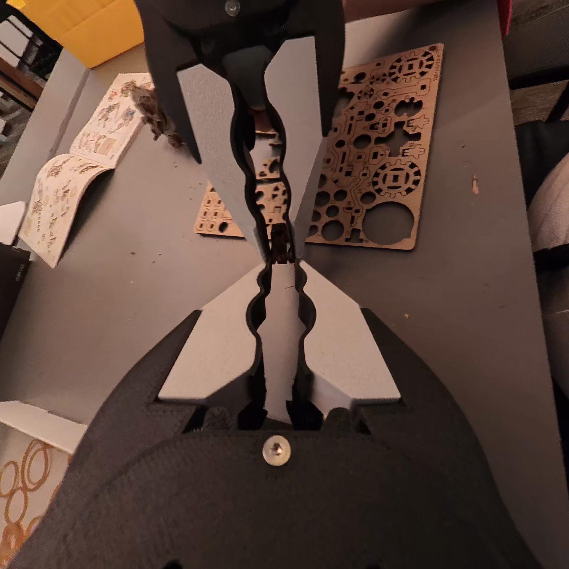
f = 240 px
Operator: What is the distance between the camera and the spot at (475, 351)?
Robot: ~12.5 cm.
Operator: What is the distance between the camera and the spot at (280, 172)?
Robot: ~12.7 cm.
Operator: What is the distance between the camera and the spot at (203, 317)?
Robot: ~9.1 cm.
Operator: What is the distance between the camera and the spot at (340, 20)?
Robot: ~10.4 cm.
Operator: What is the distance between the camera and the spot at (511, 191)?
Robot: ~13.9 cm.
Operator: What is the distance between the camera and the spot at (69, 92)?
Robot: ~45.2 cm.
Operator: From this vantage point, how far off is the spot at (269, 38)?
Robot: ~11.0 cm.
